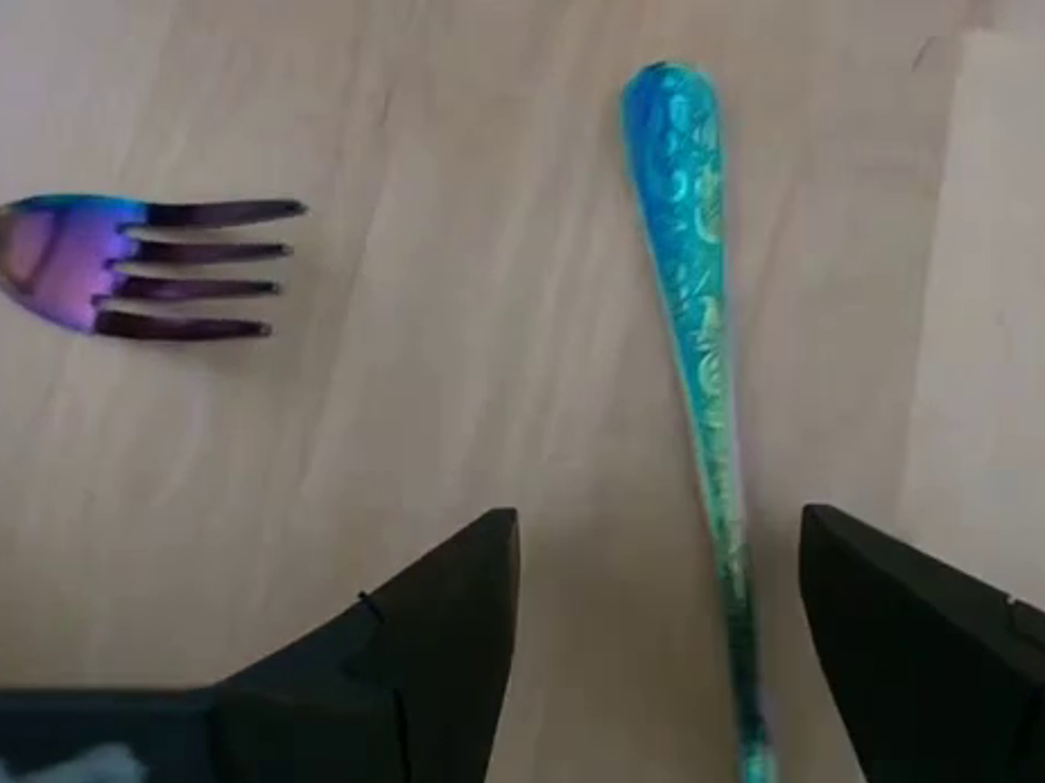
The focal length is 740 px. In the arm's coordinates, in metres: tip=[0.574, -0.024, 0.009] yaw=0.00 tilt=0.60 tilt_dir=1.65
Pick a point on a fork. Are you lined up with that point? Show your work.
Fork: at (53, 241)
Going straight down, the gripper lands at: (656, 538)
Error right in the picture ≈ -0.103 m
Error up in the picture ≈ 0.050 m
Picture right, in the arm's axes = (cos(yaw), sin(yaw)) = (cos(0.00), sin(0.00)) = (1.000, 0.000)
Picture up, in the arm's axes = (-sin(yaw), cos(yaw)) = (0.000, 1.000)
Move = error right × picture right + error up × picture up = -0.103 × (1.000, 0.000) + 0.050 × (0.000, 1.000) = (-0.103, 0.050) m
Goal = tip + move = (0.574, -0.024) + (-0.103, 0.050) = (0.471, 0.026) m
Distance to move = √((-0.103)² + 0.050²) = 0.114 m
Lined up (within 0.02 m)? 0.114 ≥ 0.02, so no
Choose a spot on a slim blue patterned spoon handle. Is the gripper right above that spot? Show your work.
Slim blue patterned spoon handle: at (670, 112)
Going straight down, the gripper lands at: (656, 538)
Error right in the picture ≈ 0.003 m
Error up in the picture ≈ 0.070 m
Picture right, in the arm's axes = (cos(yaw), sin(yaw)) = (cos(0.00), sin(0.00)) = (1.000, 0.000)
Picture up, in the arm's axes = (-sin(yaw), cos(yaw)) = (0.000, 1.000)
Move = error right × picture right + error up × picture up = 0.003 × (1.000, 0.000) + 0.070 × (0.000, 1.000) = (0.003, 0.070) m
Goal = tip + move = (0.574, -0.024) + (0.003, 0.070) = (0.577, 0.046) m
Distance to move = √(0.003² + 0.070²) = 0.070 m
Lined up (within 0.02 m)? 0.070 ≥ 0.02, so no
